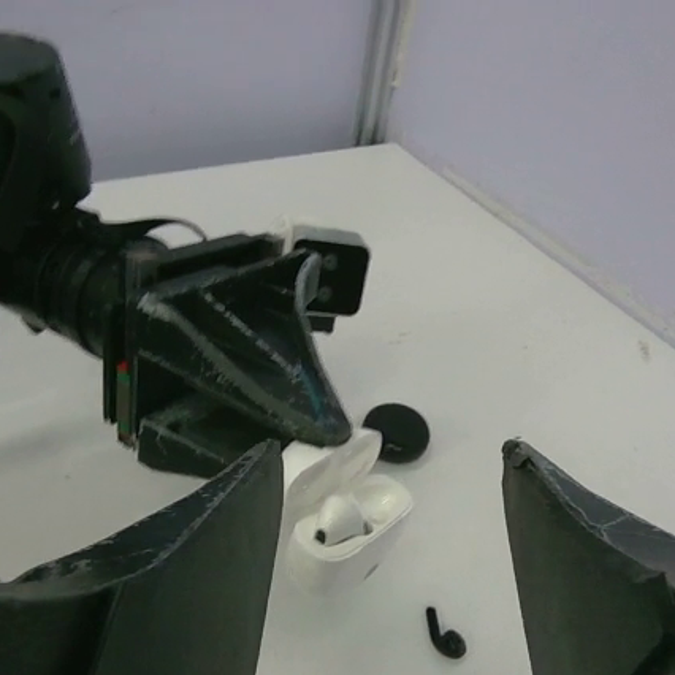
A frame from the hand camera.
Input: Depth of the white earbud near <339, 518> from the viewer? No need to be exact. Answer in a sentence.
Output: It's about 0.19 m away.
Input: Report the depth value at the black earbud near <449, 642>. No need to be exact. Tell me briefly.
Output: Depth: 0.34 m.
